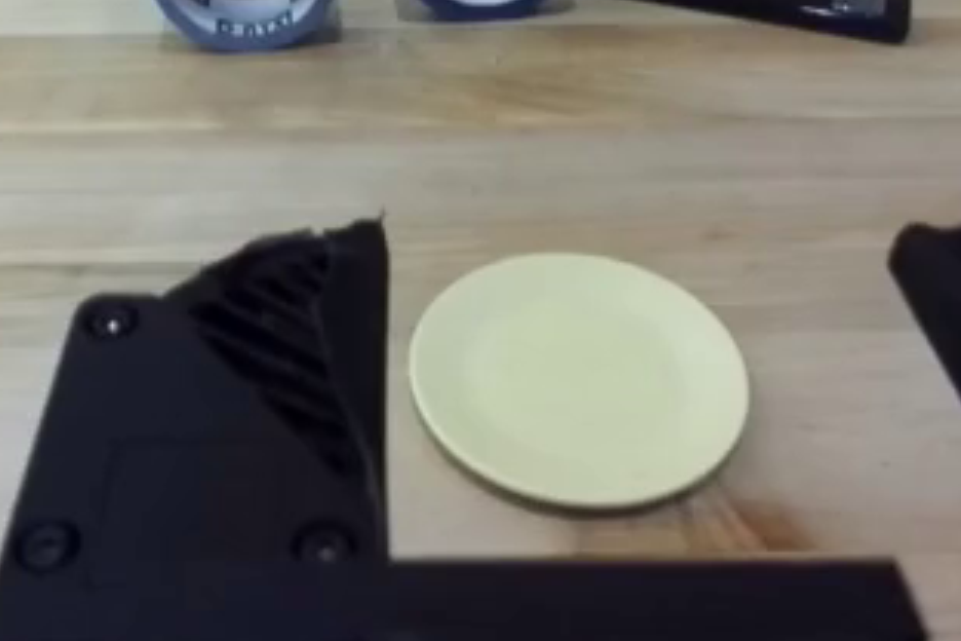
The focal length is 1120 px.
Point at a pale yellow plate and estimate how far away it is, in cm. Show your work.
Location: (583, 380)
Endpoints: (411, 382), (750, 382)
Span in the image = 750 - 411 = 339 px
Real span ~ 11.5 cm
Distance = focal length * real span / span in the image = 1120 * 11.5 / 339 = 38.0 cm
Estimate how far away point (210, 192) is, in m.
0.48
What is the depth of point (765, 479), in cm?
35.8
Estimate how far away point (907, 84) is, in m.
0.54
